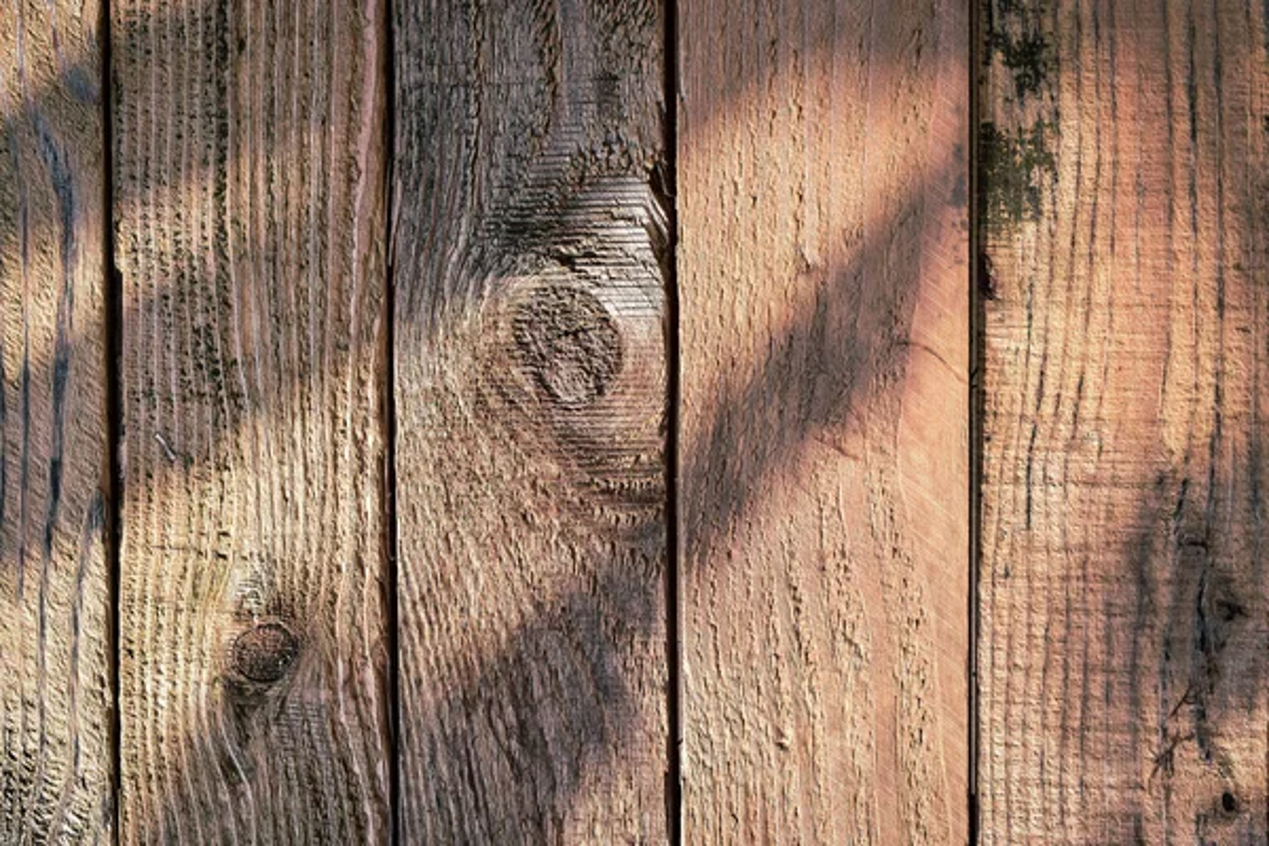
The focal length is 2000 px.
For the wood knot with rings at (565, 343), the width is 39mm.
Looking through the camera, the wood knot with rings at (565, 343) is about 777mm away.
